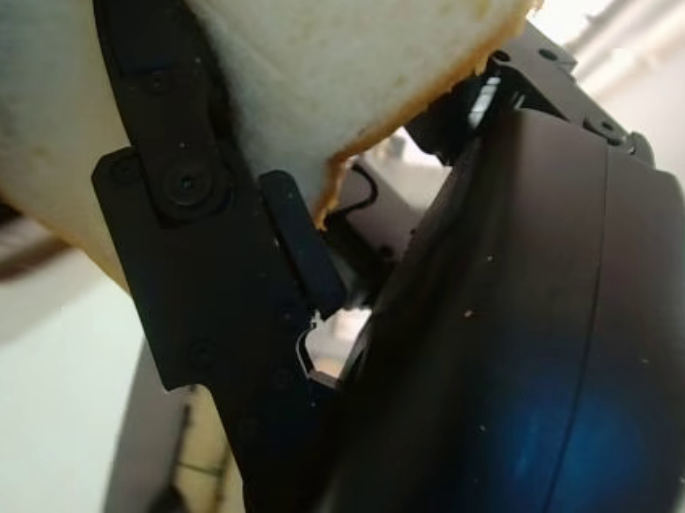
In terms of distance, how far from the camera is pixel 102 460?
1.673 feet

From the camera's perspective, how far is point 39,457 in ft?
1.304

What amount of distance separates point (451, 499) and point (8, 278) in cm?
9.4

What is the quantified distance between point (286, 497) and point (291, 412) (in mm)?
11

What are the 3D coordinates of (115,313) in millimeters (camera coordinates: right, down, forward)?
(-207, 52, 454)

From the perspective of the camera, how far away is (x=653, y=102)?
2685 mm

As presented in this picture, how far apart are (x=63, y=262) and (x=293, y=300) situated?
69 mm

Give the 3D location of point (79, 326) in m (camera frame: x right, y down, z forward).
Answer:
(-0.213, 0.056, 0.404)

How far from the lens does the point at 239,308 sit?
7.3 centimetres

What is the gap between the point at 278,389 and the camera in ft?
0.232

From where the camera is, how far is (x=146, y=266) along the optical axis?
0.239ft

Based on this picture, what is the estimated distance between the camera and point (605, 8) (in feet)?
8.649

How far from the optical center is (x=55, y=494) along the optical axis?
43.8 cm

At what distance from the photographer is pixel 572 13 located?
2714mm

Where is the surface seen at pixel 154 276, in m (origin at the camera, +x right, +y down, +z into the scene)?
(-0.028, 0.003, 0.073)
